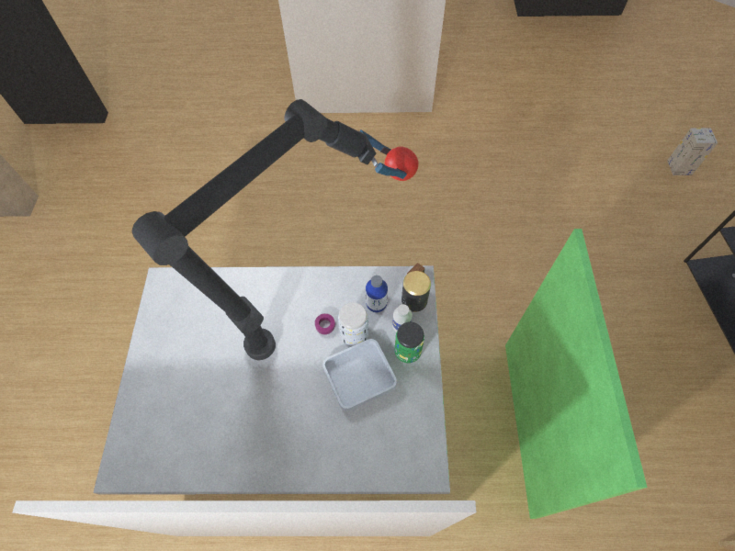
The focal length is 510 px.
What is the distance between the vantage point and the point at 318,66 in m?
2.48

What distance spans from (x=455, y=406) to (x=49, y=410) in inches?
61.70

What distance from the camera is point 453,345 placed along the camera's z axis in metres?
2.07

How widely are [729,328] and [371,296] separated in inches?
65.39

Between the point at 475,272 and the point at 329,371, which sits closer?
the point at 329,371

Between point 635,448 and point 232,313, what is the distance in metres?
0.91

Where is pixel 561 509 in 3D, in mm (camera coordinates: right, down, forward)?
(556, 670, 1452)

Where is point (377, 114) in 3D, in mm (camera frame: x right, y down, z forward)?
(52, -869, 2734)

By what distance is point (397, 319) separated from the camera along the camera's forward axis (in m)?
1.33

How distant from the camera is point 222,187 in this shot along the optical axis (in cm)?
90.1

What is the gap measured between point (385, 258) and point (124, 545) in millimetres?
1459

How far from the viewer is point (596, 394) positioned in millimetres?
1220

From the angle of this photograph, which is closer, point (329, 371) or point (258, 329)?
point (258, 329)

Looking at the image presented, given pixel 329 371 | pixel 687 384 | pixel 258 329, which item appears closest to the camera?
pixel 258 329

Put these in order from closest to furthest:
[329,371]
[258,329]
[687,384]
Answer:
[258,329]
[329,371]
[687,384]

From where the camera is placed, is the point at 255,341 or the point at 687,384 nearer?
the point at 255,341

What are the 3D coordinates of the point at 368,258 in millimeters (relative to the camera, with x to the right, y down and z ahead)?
(6, -76, 2283)

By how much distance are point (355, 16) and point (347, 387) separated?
1.72 metres

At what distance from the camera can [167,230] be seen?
0.82m

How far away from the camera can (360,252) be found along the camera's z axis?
7.547 feet

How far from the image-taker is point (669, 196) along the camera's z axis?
7.977 ft

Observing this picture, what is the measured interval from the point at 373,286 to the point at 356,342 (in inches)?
6.33

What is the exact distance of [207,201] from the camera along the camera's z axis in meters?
0.88
